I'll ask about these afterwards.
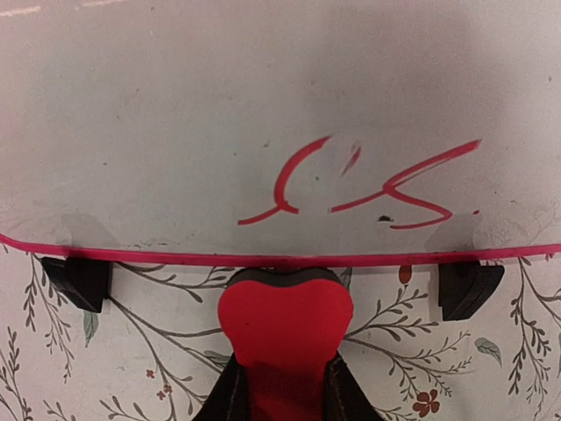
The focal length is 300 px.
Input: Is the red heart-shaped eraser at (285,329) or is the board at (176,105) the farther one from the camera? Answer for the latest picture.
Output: the red heart-shaped eraser
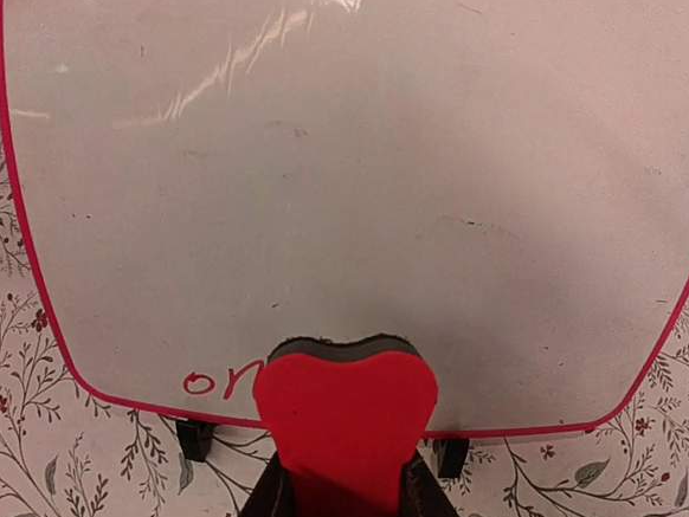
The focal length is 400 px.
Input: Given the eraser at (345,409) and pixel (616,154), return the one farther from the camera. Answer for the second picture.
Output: pixel (616,154)
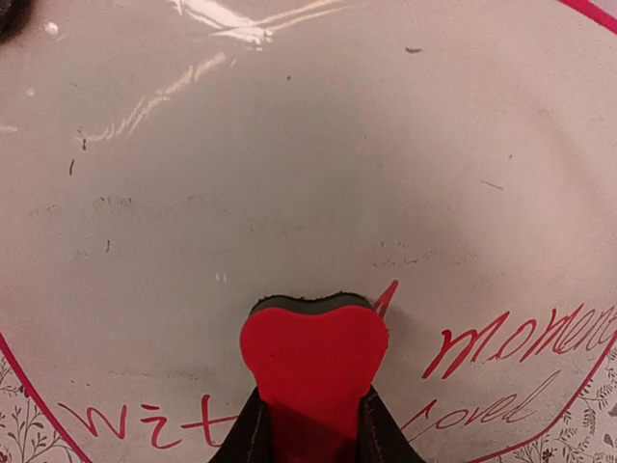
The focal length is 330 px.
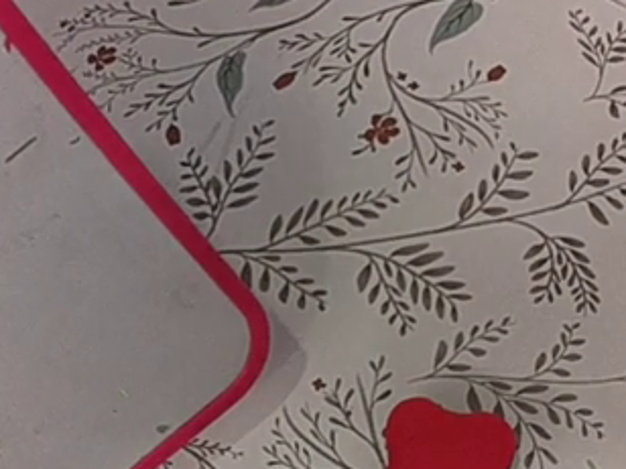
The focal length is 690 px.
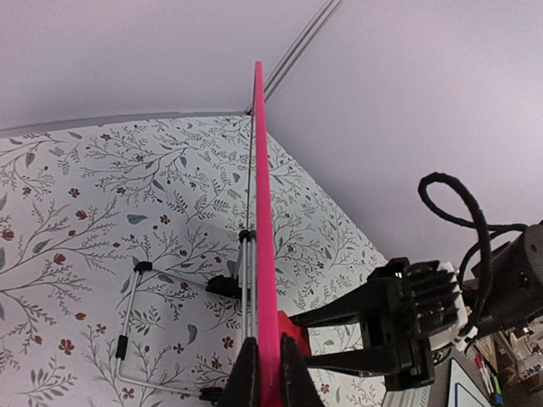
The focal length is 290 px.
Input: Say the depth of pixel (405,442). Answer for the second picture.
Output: 8.0 centimeters
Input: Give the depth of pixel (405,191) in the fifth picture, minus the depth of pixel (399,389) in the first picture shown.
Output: 63.7 centimeters
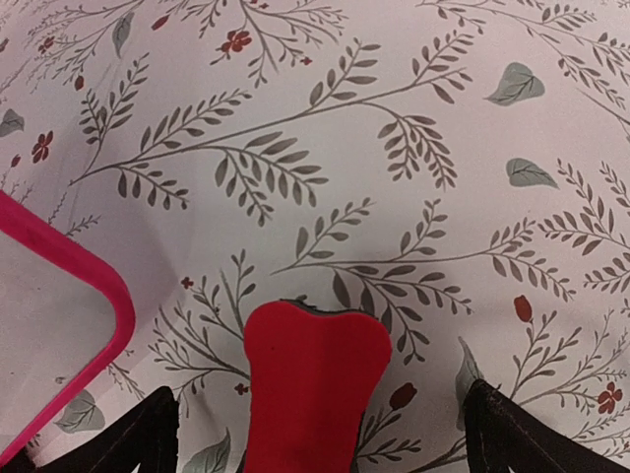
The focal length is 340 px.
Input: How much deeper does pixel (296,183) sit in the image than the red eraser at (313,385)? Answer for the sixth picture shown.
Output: 3.1 centimeters
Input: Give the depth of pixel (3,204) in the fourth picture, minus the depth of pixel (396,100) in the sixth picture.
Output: 4.2 centimeters
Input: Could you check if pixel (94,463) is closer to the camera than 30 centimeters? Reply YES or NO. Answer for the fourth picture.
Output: YES
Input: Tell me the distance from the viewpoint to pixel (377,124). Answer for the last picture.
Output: 11.1 centimeters
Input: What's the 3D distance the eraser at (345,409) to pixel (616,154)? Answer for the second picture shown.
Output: 12.7 centimeters
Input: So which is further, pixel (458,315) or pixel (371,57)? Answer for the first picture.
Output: pixel (458,315)
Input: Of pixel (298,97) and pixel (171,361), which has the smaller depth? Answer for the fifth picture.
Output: pixel (171,361)
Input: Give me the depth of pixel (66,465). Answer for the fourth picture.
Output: 19.2 centimeters
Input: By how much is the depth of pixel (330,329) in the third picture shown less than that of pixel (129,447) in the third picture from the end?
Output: 12.2 centimeters
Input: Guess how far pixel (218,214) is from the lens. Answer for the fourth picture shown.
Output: 26.0 centimeters
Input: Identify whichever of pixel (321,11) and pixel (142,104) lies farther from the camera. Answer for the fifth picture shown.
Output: pixel (321,11)
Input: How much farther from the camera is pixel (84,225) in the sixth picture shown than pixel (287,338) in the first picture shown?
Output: 3.7 centimeters
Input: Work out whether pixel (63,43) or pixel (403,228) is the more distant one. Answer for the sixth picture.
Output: pixel (63,43)
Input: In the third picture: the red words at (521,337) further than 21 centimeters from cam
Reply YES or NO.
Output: NO
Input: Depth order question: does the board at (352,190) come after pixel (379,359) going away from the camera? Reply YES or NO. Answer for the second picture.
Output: YES
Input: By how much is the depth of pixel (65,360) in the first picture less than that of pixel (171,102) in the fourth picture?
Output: 18.3 centimeters
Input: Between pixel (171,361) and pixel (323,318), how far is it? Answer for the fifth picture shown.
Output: 20.0 centimeters
